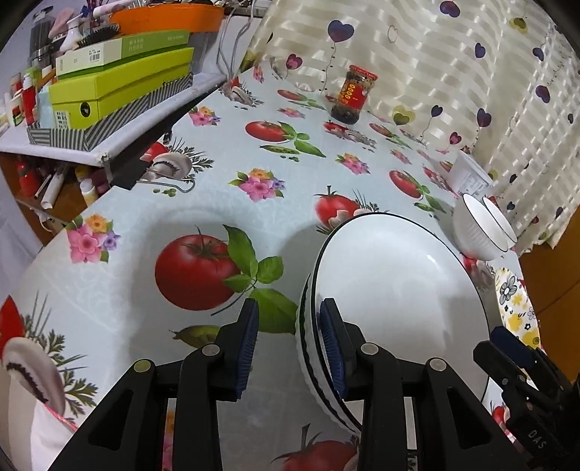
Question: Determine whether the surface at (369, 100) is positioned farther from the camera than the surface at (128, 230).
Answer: yep

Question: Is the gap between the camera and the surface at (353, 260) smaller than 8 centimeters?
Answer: nope

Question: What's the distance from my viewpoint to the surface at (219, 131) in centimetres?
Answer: 30 centimeters

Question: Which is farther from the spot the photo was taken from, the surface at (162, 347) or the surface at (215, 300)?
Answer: the surface at (215, 300)

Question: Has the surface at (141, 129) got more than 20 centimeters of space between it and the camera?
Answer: yep

